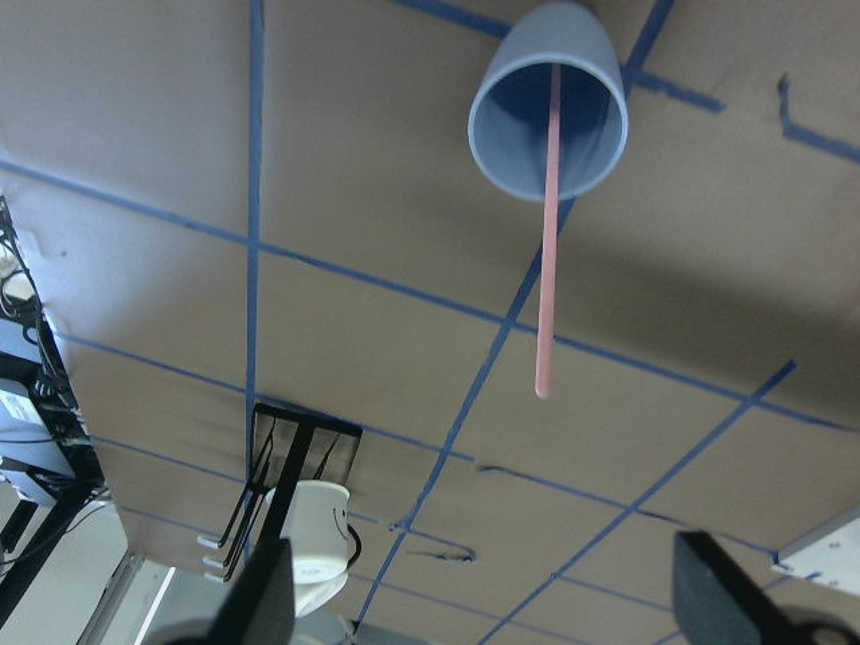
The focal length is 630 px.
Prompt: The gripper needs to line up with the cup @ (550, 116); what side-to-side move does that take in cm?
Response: Maybe 5.2 centimetres right.

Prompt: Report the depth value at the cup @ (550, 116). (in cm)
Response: Its depth is about 34.3 centimetres.

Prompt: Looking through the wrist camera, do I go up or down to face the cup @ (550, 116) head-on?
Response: I'd say up.

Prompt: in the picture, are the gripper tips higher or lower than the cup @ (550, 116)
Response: In the picture, the gripper tips appear lower than the cup @ (550, 116).

